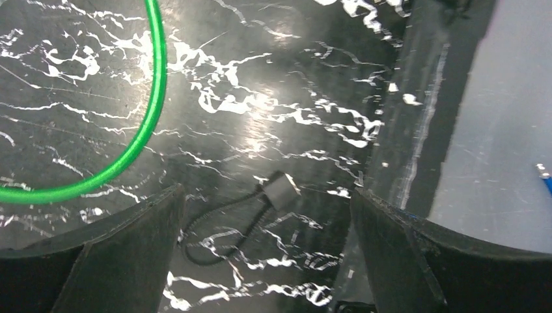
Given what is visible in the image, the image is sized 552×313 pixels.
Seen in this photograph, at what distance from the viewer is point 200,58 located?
27.9 centimetres

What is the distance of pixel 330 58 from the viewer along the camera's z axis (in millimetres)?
320

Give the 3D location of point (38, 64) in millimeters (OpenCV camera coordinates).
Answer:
(-200, -82, 240)

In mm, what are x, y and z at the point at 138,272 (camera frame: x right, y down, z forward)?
(-47, 40, 100)

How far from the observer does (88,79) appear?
9.92 inches

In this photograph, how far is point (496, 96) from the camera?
0.406m

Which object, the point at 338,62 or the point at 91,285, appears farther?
the point at 338,62

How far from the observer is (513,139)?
16.85 inches

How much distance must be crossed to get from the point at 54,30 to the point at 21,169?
0.124 m

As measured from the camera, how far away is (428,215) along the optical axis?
0.394 m

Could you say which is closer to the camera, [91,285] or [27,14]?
[91,285]

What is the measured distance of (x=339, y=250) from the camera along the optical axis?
0.356 m

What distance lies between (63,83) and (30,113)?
0.038 m

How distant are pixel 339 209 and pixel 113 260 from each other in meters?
0.298

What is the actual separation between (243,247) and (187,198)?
0.277ft

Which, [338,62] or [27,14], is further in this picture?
[338,62]

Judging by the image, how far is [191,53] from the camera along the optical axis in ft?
0.904
